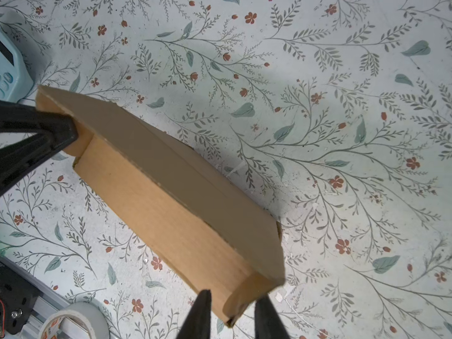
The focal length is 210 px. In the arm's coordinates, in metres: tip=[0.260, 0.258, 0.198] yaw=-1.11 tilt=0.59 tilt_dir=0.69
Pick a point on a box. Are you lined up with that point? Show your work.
Box: at (200, 245)
Going straight down, the gripper lands at: (238, 294)
Gap right in the image ≈ -0.027 m
Gap up in the image ≈ 0.018 m
Image right, in the arm's axes = (cos(yaw), sin(yaw)) = (cos(-1.11), sin(-1.11)) = (0.445, -0.896)
Image up, in the arm's axes = (-sin(yaw), cos(yaw)) = (0.896, 0.445)
Move = gap right × image right + gap up × image up = -0.027 × (0.445, -0.896) + 0.018 × (0.896, 0.445) = (0.004, 0.032) m
Goal = tip + move = (0.260, 0.258) + (0.004, 0.032) = (0.264, 0.290) m
Length of the move = √(0.004² + 0.032²) = 0.032 m
Lined up (within 0.02 m)? 0.032 ≥ 0.02, so no
